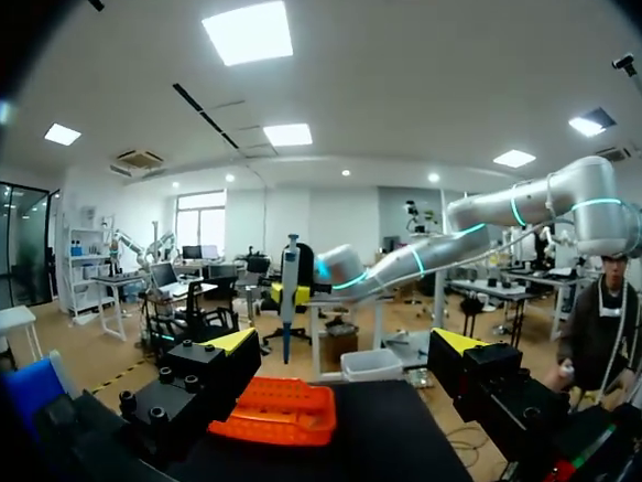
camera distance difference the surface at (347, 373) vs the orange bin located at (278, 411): 103 cm
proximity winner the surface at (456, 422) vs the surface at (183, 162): the surface at (456, 422)
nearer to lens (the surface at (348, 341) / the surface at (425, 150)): the surface at (348, 341)
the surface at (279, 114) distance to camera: 242 cm
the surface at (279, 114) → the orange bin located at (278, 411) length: 275 cm
